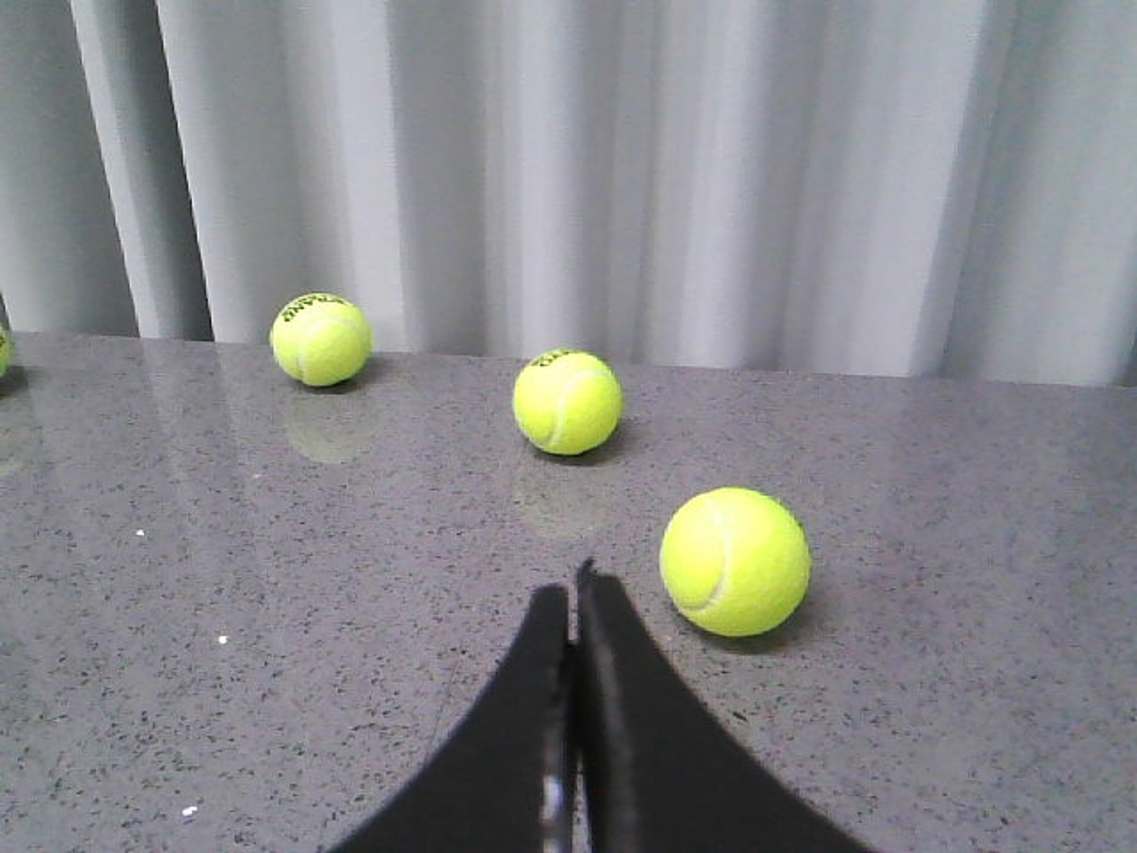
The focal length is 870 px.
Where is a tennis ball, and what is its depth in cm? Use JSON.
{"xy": [736, 550], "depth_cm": 37.5}
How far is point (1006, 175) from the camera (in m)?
0.639
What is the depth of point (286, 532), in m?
0.475
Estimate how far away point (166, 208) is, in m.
0.691
